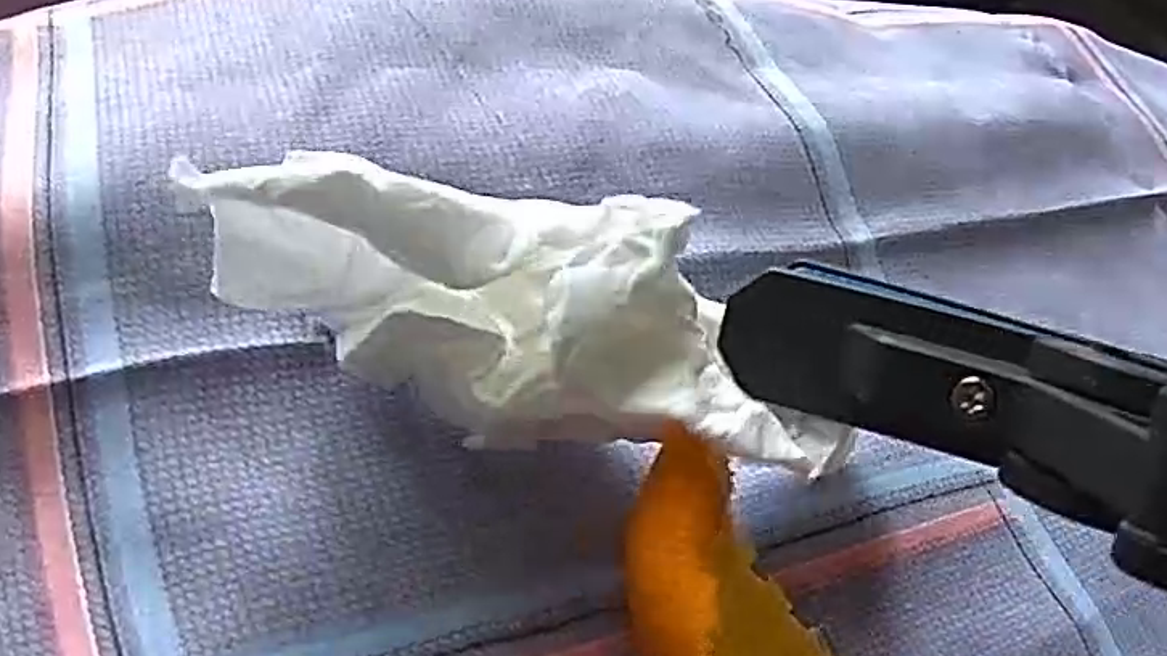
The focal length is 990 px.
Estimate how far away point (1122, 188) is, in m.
0.286
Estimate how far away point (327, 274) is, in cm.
12.2
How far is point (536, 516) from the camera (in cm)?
15.0
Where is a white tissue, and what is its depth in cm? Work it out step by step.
Pixel: (534, 319)
Opposite edges: (491, 445), (525, 200)
Size in the image = √((525 - 491)² + (445 - 200)²) = 247 px
Physical size ≈ 3.4 cm
Depth = focal length × physical size / size in the image = 990 × 3.4 / 247 = 13.6 cm
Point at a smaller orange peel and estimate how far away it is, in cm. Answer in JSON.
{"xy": [712, 624], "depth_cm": 12.6}
